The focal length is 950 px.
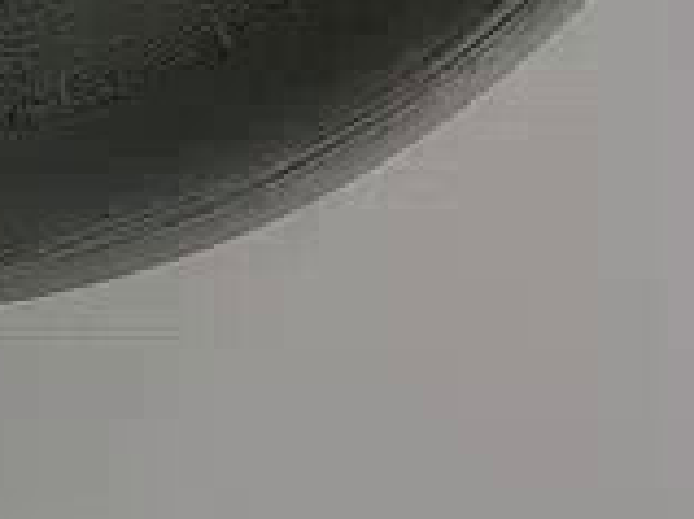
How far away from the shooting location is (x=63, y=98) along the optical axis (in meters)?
0.134

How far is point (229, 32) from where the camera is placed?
13.5 cm

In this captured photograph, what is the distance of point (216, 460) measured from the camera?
0.222 m

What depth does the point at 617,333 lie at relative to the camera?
227mm

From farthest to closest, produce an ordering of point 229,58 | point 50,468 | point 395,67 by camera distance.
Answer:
point 50,468 > point 229,58 > point 395,67

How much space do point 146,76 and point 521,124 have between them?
10.9cm

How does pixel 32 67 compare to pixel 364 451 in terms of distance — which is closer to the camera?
pixel 32 67

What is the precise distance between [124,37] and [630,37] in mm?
129

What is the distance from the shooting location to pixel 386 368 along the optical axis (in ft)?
0.733

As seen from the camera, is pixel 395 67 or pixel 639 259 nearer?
pixel 395 67

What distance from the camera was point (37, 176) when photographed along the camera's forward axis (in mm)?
123

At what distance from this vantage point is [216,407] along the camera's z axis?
221 millimetres

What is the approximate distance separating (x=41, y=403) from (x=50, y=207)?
11.4 cm

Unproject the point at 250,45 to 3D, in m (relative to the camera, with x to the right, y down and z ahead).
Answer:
(-0.014, -0.030, 0.133)

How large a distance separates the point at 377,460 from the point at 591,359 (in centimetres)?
5.6

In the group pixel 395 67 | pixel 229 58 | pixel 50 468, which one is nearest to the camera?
pixel 395 67

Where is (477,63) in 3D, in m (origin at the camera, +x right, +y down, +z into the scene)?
(0.015, -0.023, 0.113)

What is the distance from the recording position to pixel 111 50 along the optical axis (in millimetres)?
134

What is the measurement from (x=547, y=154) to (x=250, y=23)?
4.13 inches

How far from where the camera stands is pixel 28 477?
0.717 feet

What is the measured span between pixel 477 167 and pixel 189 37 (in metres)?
0.100

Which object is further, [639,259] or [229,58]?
[639,259]

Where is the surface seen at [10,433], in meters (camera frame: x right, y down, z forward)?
(-0.079, 0.041, 0.217)
